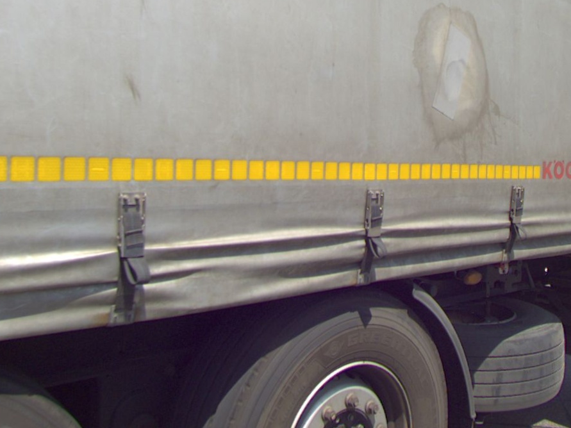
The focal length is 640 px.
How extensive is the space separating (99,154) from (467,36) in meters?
1.23

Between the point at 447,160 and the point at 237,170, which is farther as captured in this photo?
the point at 447,160

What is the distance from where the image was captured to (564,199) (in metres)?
2.67

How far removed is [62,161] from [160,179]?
281 mm

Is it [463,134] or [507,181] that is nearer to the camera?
[463,134]

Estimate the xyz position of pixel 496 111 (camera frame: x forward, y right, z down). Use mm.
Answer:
(2205, 753, -348)

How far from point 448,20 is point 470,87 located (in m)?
0.27

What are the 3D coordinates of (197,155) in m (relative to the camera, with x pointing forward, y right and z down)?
(1.63, -0.22, -0.15)

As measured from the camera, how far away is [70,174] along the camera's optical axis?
139 centimetres

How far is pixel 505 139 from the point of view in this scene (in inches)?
94.7

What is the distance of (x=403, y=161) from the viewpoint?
2.11 m

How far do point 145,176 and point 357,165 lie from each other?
2.50ft

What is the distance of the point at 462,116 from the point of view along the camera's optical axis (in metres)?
2.13

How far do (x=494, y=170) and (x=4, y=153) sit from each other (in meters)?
1.70

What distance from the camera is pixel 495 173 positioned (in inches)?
105

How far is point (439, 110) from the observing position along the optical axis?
1827 millimetres

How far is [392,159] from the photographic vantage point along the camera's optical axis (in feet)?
6.74

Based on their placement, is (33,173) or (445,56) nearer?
(33,173)

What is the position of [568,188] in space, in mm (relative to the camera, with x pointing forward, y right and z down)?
(2697, 1221, -106)

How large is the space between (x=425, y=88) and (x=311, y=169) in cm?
42

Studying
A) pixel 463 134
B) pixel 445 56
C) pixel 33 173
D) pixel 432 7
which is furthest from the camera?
pixel 463 134

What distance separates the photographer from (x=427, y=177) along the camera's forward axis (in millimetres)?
2294

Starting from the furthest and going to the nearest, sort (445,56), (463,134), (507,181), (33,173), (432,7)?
(507,181), (463,134), (445,56), (432,7), (33,173)
